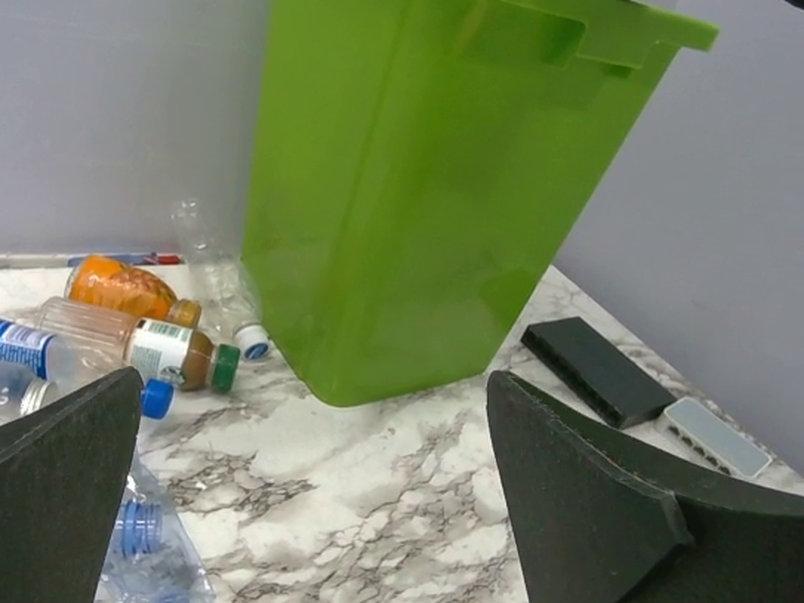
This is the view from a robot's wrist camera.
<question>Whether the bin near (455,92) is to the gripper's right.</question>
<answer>yes</answer>
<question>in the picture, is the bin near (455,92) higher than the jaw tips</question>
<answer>yes</answer>
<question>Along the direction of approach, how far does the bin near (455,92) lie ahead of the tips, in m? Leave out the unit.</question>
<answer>0.265</answer>
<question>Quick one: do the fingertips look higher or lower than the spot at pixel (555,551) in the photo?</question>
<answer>higher</answer>
